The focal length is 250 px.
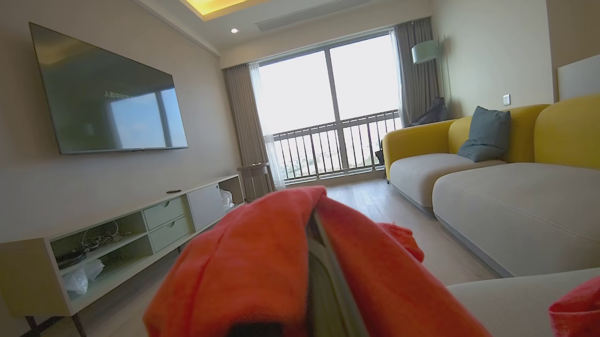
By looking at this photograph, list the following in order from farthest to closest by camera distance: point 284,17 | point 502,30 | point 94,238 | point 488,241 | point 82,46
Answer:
point 284,17, point 502,30, point 82,46, point 94,238, point 488,241

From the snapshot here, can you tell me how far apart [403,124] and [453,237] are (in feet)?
7.56

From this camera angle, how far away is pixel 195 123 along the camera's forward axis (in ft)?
9.35

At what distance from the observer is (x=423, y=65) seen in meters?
3.34

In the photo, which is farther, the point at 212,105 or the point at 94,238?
the point at 212,105

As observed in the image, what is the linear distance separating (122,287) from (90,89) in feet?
4.35

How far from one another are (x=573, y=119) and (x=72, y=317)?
246.4cm

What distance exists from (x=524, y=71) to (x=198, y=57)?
3.30 m

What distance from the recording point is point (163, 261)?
193.6 cm

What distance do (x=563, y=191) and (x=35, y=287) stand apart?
209.7 centimetres

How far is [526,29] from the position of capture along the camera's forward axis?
174.5 cm

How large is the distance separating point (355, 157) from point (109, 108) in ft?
9.81

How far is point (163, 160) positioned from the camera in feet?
7.37

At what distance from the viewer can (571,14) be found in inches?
60.44

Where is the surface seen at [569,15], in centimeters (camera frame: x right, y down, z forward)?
(171.2, -97.4, 153.9)

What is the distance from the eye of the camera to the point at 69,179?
146.3cm

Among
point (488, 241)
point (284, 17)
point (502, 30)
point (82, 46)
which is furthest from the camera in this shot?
point (284, 17)

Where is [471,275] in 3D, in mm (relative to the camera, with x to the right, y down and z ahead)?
(734, 460, 1087)

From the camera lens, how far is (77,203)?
148.4 centimetres

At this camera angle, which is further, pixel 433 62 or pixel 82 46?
pixel 433 62

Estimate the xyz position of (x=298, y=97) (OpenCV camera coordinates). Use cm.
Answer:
(-2.2, -105.7, 379.7)

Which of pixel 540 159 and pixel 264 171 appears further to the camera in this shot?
pixel 264 171

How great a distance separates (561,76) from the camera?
1.47 m
